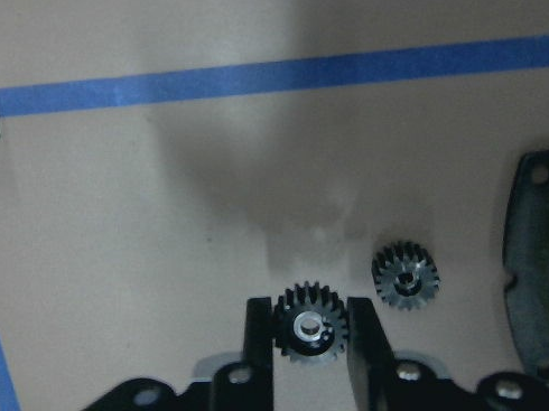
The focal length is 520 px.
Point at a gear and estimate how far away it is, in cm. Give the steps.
Pixel: (406, 277)
Opposite edges: (390, 247), (420, 307)
Apparent size = √((420 − 390)² + (307 − 247)²) = 67 px
True size ≈ 2.2 cm
Depth = focal length × true size / apparent size = 520 × 2.2 / 67 = 17.1 cm
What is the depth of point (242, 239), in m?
0.186
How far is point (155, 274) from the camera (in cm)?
19.2
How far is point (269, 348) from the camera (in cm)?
12.7
